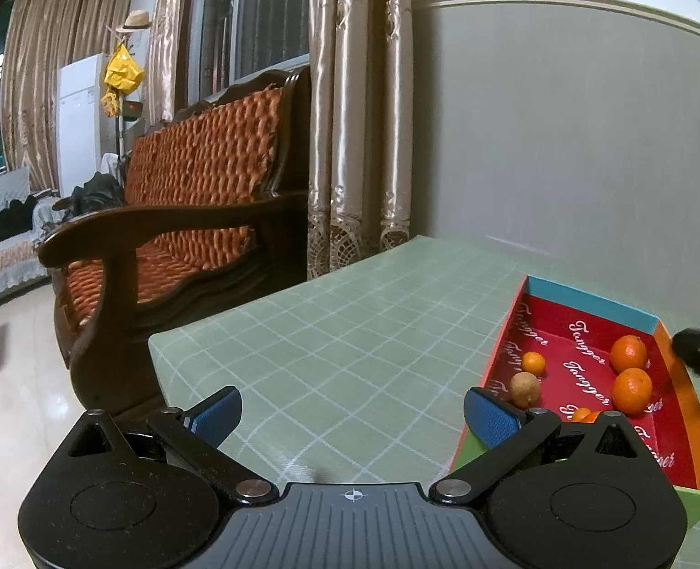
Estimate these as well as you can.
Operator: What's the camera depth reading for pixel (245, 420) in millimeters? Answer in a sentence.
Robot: The estimated depth of pixel (245, 420) from the camera is 211 millimetres.
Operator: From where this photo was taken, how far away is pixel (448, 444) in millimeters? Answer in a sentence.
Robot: The distance from the camera to pixel (448, 444) comes out to 195 millimetres.
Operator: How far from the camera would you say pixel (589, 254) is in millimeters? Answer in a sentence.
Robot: Seen from the camera, pixel (589, 254) lies at a depth of 504 millimetres.
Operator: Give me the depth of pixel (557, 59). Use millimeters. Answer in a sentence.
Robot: The range from the camera to pixel (557, 59) is 433 millimetres.
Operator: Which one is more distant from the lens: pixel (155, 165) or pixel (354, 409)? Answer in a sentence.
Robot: Comparing pixel (354, 409) and pixel (155, 165), the more distant object is pixel (155, 165).
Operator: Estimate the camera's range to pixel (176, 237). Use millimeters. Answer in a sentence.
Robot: Relative to the camera, pixel (176, 237) sits at a depth of 1074 millimetres.
